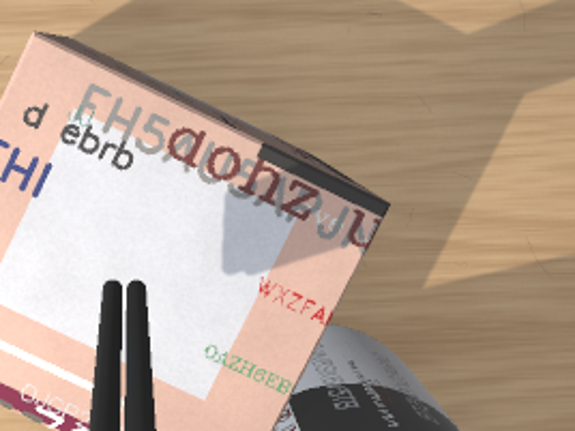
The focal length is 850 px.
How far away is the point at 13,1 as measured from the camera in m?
0.237

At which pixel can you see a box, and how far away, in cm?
(153, 215), 17.1 cm

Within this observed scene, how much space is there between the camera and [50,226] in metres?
0.168

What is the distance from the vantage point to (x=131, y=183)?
0.556 feet

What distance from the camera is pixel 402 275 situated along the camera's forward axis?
0.896 ft

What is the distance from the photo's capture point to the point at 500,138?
270 mm

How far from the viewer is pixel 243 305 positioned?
0.584 feet

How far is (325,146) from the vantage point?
26.1 cm
